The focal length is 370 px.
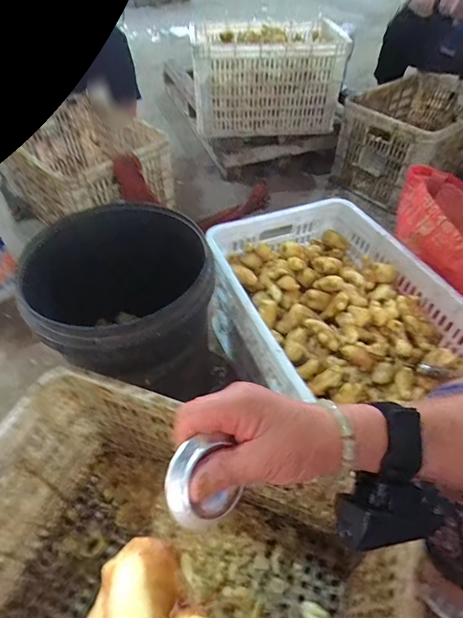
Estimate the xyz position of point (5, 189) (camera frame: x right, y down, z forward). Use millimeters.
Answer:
(-741, -391, 1207)

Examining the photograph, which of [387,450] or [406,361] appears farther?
[406,361]

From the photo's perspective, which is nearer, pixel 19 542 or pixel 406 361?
pixel 19 542

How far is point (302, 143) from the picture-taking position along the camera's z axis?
53.06 inches

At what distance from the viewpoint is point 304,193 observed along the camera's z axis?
139.5 cm

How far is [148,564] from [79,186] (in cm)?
88.5

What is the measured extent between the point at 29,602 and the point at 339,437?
62.8cm

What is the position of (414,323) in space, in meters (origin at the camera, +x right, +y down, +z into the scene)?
(0.340, 0.026, 0.687)

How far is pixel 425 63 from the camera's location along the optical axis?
1.672 m

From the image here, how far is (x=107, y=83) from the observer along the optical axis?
4.013 ft

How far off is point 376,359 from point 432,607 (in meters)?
0.387

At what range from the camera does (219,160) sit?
1.358 m

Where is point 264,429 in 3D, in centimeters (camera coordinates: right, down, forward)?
(2.1, 7.8, 24.0)

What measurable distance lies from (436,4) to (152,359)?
4.795 feet

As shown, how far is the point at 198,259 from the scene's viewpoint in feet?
2.275

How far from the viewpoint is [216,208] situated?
1.286m

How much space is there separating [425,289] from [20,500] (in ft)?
2.523

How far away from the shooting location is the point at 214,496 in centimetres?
22.9

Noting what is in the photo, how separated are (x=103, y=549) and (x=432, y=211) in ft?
2.780

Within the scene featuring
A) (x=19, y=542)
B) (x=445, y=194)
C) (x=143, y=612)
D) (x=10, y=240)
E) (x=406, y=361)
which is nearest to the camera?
(x=143, y=612)

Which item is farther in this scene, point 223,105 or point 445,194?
point 223,105

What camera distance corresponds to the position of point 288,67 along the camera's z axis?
44.87 inches

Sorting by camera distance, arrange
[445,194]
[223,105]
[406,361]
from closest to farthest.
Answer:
[406,361], [445,194], [223,105]
